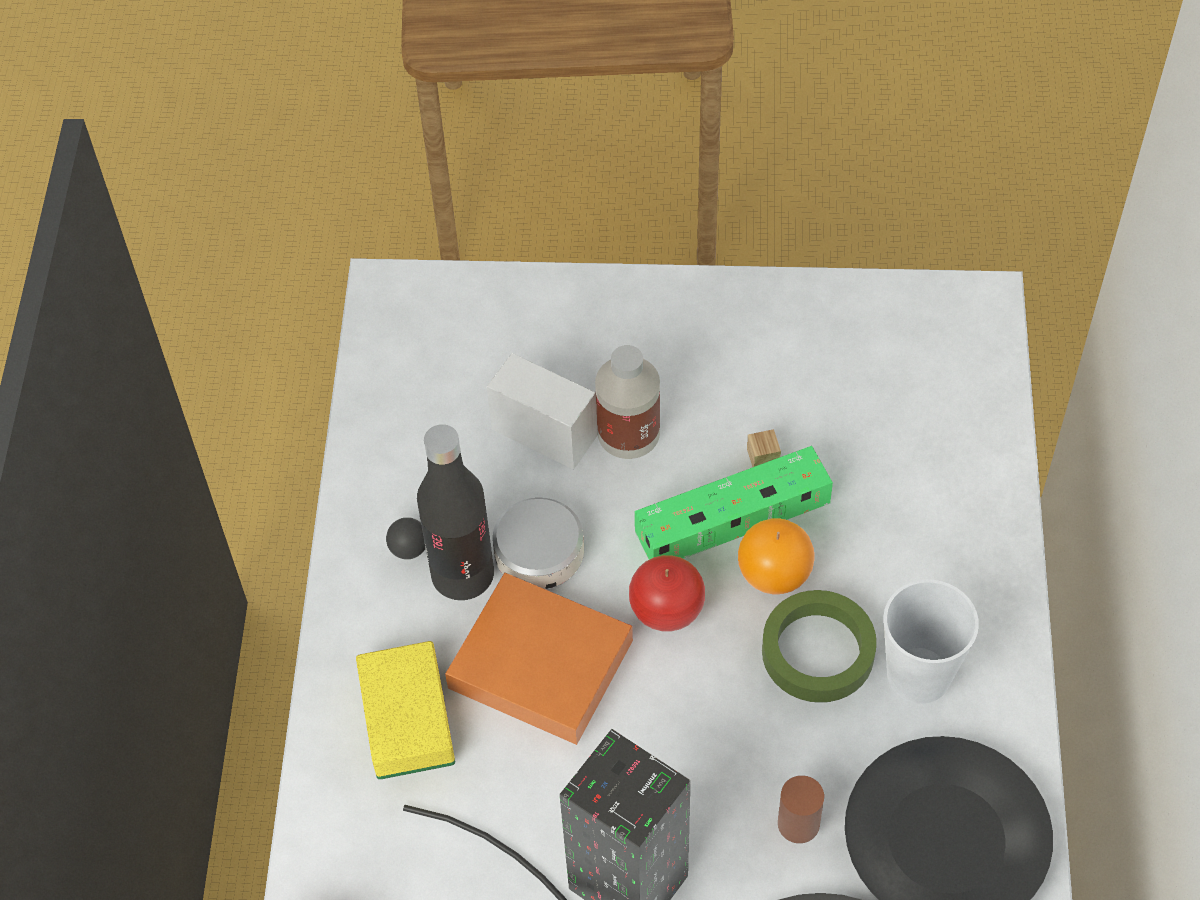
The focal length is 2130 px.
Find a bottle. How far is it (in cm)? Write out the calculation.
Location: (628, 404)
Edge pixels: (596, 402), (659, 402)
Span in pixels = 659 − 596 = 63 px
Actual span ≈ 6.0 cm
Depth = focal length × actual span / span in pixels = 2130 × 6.0 / 63 = 202.9 cm
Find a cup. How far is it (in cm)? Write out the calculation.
Location: (929, 635)
Edge pixels: (931, 580), (931, 701)
Span in pixels = 701 − 580 = 121 px
Actual span ≈ 11.3 cm
Depth = focal length × actual span / span in pixels = 2130 × 11.3 / 121 = 198.9 cm
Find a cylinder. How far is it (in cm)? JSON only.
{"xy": [800, 809], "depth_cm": 181.2}
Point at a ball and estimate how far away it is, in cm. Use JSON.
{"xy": [405, 538], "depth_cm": 199.4}
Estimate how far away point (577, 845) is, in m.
1.738
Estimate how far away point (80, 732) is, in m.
2.112
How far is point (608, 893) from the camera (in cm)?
178.0
